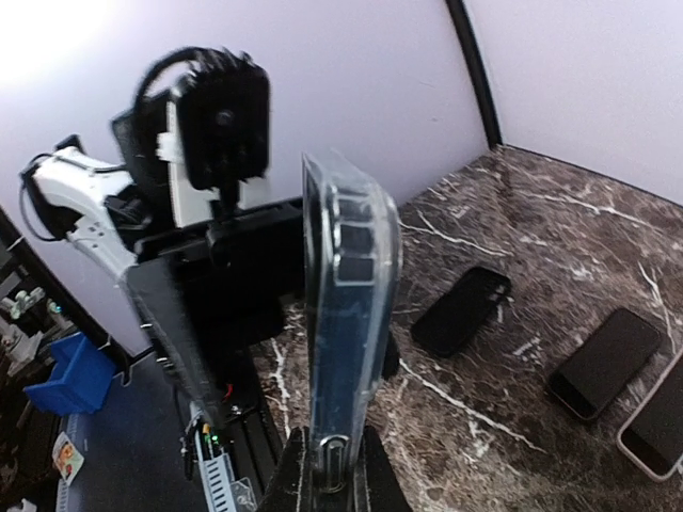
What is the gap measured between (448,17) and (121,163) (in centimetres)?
74.3

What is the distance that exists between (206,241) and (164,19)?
55.8 centimetres

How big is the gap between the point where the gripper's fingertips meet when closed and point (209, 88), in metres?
0.123

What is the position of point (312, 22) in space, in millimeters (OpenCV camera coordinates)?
(-37, -435, 585)

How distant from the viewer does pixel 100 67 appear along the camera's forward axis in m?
0.478

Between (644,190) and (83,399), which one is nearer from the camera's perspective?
(644,190)

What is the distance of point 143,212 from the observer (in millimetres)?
256

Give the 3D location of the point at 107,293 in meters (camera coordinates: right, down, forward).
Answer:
(-0.452, 0.074, 0.640)

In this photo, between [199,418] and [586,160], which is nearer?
[199,418]

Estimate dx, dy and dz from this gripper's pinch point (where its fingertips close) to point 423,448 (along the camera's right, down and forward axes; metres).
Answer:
(0.099, 0.156, 0.259)

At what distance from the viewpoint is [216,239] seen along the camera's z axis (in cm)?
15.7

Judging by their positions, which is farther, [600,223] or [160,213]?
[600,223]

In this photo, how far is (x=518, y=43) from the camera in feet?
1.919

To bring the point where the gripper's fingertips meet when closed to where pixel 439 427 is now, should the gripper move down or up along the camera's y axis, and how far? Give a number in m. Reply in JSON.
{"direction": "down", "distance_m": 0.137}

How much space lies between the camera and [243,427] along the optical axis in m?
0.469

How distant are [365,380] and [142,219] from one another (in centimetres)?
24.7

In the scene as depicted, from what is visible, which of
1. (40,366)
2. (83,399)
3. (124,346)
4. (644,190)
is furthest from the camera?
(40,366)

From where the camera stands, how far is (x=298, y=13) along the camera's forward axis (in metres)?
0.568

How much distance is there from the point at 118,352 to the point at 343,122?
0.671m

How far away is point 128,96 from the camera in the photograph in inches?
20.44

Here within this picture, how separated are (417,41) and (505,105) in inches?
9.82

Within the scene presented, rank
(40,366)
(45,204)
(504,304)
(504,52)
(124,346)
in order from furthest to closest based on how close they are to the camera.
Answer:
(40,366) > (124,346) > (504,52) > (504,304) > (45,204)

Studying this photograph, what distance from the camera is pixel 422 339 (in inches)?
18.16

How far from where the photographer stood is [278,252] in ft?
0.577

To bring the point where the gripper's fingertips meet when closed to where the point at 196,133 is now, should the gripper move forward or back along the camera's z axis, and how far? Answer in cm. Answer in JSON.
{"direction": "forward", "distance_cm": 3.4}

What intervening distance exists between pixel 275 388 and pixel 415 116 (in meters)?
0.610

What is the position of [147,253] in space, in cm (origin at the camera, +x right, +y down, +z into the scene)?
(-8.6, -0.2, 15.7)
